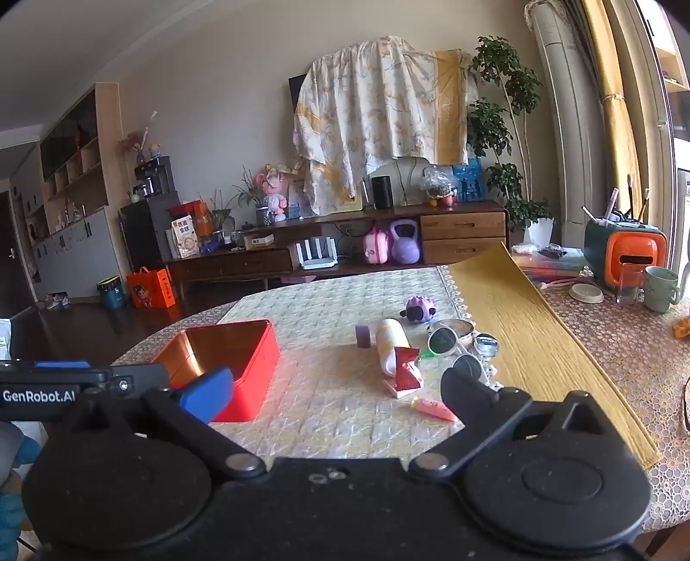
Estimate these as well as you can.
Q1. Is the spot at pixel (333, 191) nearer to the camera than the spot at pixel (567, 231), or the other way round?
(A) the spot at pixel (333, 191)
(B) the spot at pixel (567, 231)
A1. (B) the spot at pixel (567, 231)

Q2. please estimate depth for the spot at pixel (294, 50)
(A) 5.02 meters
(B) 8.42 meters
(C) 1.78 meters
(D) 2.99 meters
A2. (C) 1.78 meters

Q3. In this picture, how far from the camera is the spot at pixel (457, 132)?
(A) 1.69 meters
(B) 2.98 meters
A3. (A) 1.69 meters

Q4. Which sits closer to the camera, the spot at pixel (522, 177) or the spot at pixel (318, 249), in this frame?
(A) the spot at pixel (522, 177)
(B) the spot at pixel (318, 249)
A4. (A) the spot at pixel (522, 177)

